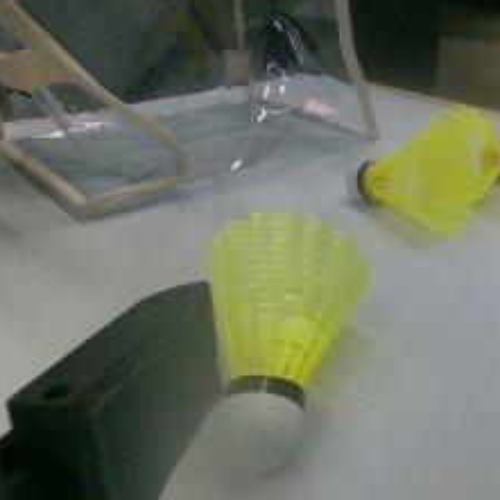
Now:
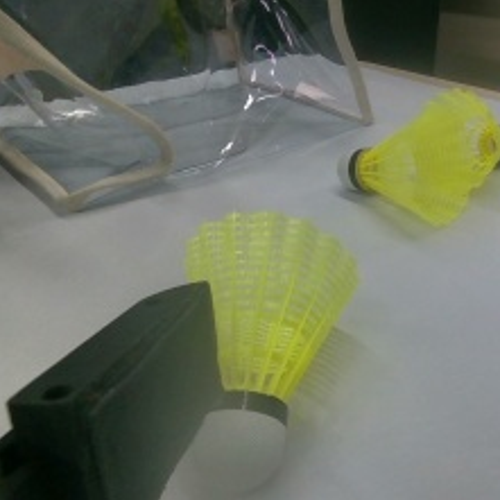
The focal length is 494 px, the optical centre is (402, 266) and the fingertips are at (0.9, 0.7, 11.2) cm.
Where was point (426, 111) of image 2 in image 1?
[431, 127]
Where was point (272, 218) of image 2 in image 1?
[292, 217]
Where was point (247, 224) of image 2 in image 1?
[269, 223]
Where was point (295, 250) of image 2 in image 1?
[313, 247]
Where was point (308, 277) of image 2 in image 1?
[325, 272]
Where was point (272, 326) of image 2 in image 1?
[291, 318]
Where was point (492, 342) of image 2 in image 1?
[495, 341]
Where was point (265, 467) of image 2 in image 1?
[284, 448]
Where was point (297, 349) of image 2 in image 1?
[314, 339]
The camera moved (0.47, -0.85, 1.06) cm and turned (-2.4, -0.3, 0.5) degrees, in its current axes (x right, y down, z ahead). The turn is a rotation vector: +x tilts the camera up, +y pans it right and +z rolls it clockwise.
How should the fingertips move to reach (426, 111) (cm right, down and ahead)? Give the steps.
Same point in image 1: (431, 127)
Lens distortion: small
Corrected for the turn = (431, 127) rotated by (2.4, 0.3, -0.5) degrees = (433, 104)
Shift in x = 433 - 426 = 7 px, too small to triangulate
Estimated depth ≈ 29.7 cm
Right of the camera = (x - centre x) · depth / focal length = (426 - 402) · 29.7 / 494 = 1.4 cm
Down from the camera = (y - centre y) · depth / focal length = (111 - 266) · 29.7 / 494 = -9.3 cm
From the fingertips = (right, down, depth) - fingertips = (1.4, -9.3, 29.7) - (0.9, 0.7, 11.2) = (0.5, -10.0, 18.5) cm
Between the fingers? no
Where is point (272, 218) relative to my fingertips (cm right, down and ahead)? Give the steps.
Same point in image 1: (292, 217)
Lens distortion: small
Corrected for the turn = (292, 217) rotated by (2.4, 0.3, -0.5) degrees = (294, 197)
Shift in x = 294 - 272 = 22 px
Pixels from centre = 294 - 402 = -108 px
Depth = (focal length · move right - pixels from centre · move ahead) / shift = (494 · 0.47 - (-108) · 1.06) / 22 = (232.18 - (-114.48)) / 22 = 346.66 / 22 = 15.8 cm
Right of the camera = (x - centre x) · depth / focal length = (272 - 402) · 15.8 / 494 = -4.2 cm
Down from the camera = (y - centre y) · depth / focal length = (218 - 266) · 15.8 / 494 = -1.5 cm
From the fingertips = (right, down, depth) - fingertips = (-4.2, -1.5, 15.8) - (0.9, 0.7, 11.2) = (-5.1, -2.2, 4.6) cm
Between the fingers? no
